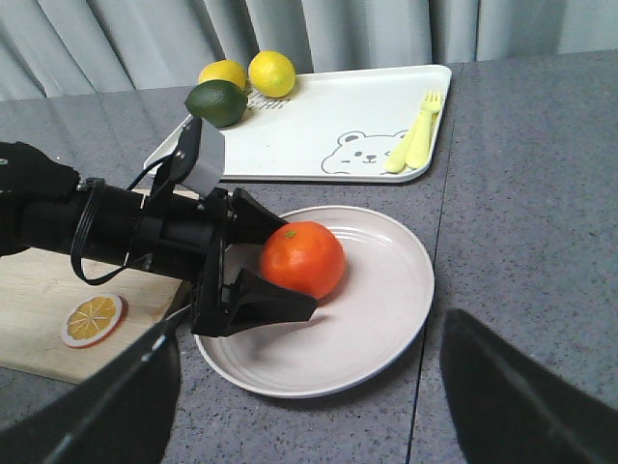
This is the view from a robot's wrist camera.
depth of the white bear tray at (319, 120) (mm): 642
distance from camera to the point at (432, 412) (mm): 310
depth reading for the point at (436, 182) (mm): 489
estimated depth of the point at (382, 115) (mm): 614
